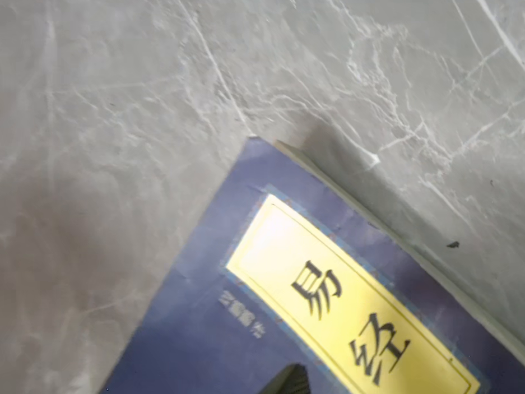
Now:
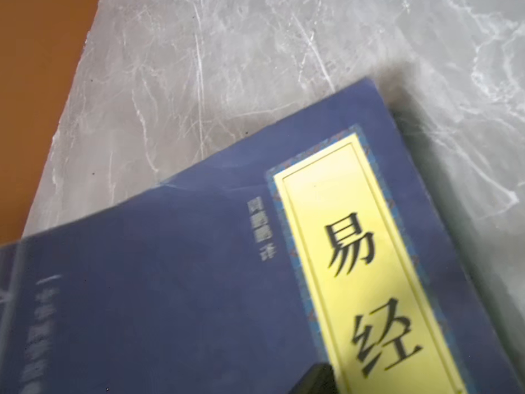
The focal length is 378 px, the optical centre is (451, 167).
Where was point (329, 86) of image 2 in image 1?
[212, 64]
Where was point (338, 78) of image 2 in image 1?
[222, 58]
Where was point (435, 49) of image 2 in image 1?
[316, 40]
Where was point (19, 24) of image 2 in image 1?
out of view
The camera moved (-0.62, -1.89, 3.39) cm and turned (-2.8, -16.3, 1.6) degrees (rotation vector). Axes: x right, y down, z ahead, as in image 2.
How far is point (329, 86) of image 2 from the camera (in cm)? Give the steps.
Same point in image 1: (212, 64)
Lens distortion: small, but non-square pixels can throw off triangulation
Depth by eye ≈ 16.9 cm
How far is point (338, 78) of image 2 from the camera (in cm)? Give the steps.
Same point in image 1: (222, 58)
Lens distortion: small, but non-square pixels can throw off triangulation
Depth by eye ≈ 16.6 cm
